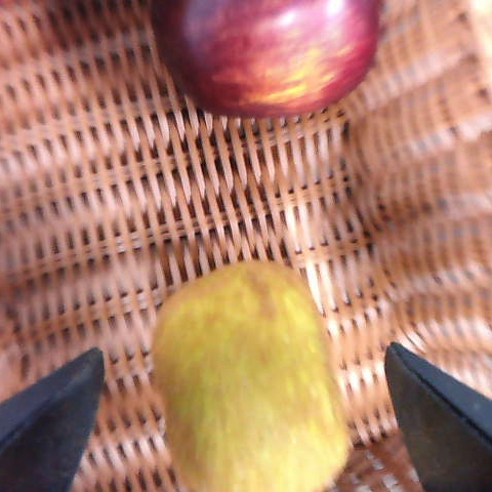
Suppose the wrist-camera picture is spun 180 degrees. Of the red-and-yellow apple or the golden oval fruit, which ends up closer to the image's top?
The golden oval fruit.
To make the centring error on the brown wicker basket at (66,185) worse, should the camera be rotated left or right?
Right.
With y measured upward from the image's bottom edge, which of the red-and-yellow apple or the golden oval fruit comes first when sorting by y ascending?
The golden oval fruit.
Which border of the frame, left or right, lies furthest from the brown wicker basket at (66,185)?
Right.
